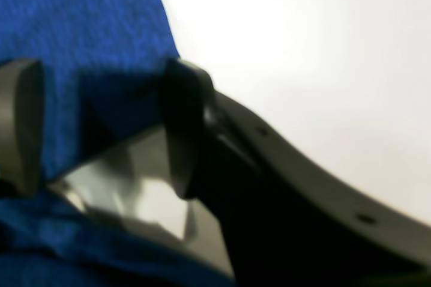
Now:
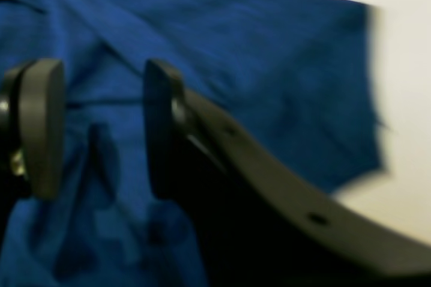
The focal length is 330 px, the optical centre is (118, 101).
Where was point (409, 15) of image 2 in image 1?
out of view
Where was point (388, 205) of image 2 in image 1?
out of view
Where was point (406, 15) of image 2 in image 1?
out of view
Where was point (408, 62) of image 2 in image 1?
out of view
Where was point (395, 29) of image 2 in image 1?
out of view
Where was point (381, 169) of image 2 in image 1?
out of view
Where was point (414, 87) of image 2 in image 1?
out of view
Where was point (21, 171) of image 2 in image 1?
on the gripper
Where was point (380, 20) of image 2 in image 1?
out of view
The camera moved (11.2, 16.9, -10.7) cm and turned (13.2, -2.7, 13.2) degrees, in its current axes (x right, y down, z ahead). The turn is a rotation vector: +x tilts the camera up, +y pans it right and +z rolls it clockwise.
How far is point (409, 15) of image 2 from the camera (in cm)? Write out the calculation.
Same point in image 1: out of view, so can't triangulate
Depth ≈ 17.7 cm
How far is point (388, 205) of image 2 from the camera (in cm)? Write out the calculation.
Same point in image 1: out of view, so can't triangulate
Depth ≈ 17.6 cm
